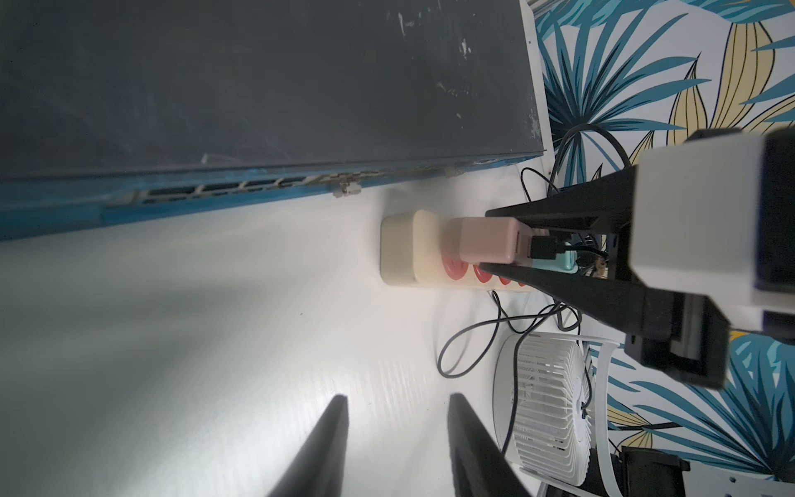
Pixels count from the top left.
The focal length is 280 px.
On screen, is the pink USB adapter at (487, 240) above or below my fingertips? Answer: above
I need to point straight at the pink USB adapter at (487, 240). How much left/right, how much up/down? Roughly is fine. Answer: 54 mm to the right, 17 mm up
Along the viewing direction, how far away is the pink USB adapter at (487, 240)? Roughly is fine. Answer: 165 mm
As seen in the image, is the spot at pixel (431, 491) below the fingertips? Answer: yes
